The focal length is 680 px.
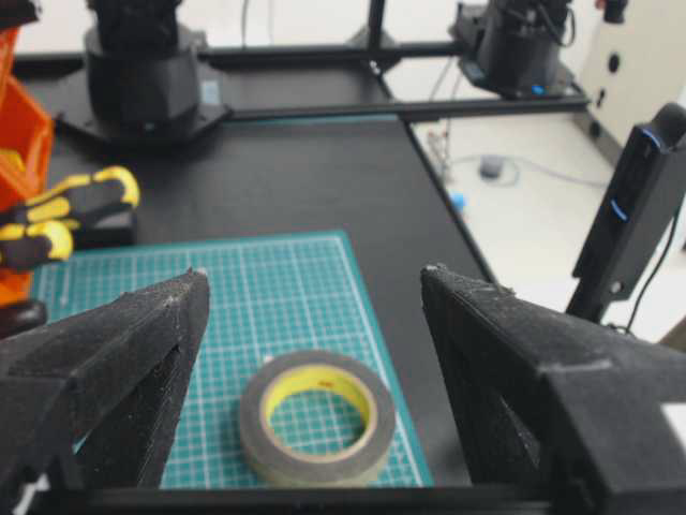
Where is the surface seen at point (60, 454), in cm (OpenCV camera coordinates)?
(-3.5, 2.6, 8.9)

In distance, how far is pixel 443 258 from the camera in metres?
0.679

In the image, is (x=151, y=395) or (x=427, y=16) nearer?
(x=151, y=395)

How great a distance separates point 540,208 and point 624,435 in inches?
79.63

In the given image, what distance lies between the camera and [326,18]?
2063 mm

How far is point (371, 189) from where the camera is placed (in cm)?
75.4

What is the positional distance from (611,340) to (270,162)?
2.262 feet

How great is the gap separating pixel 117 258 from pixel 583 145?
78.79 inches

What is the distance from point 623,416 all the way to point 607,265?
40.5 cm

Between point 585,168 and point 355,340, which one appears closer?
point 355,340

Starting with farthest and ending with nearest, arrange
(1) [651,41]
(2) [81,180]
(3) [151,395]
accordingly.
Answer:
(1) [651,41]
(2) [81,180]
(3) [151,395]

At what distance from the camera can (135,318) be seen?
0.121m

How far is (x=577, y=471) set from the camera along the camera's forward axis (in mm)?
88

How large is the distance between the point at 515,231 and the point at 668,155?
61.40 inches

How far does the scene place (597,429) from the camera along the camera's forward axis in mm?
88

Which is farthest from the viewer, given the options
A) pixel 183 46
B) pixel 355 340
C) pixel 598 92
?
pixel 598 92

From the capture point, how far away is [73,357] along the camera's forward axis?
0.100 meters

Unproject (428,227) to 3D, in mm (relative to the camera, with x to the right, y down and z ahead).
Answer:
(103, -26, 712)

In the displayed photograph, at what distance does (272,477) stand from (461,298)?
368 mm

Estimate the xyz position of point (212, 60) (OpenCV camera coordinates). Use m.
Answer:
(-0.159, -0.261, 0.925)

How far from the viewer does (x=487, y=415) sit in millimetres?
132

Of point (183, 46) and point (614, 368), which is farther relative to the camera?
point (183, 46)

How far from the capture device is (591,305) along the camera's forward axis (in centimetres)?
49.0
